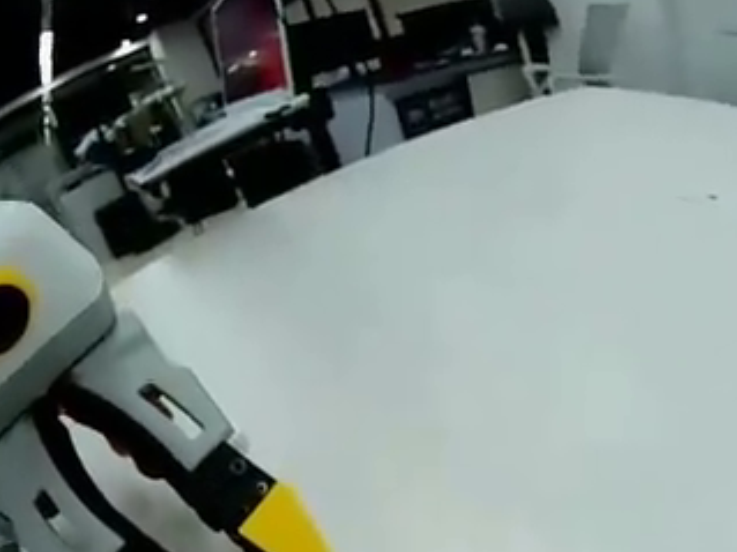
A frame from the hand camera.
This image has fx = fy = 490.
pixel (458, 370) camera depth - 24.6 centimeters
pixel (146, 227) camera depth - 357.7 centimeters
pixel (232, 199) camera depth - 349.9 centimeters
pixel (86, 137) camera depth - 337.0 centimeters
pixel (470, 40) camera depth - 232.8 centimeters
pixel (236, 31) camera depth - 74.1 centimeters
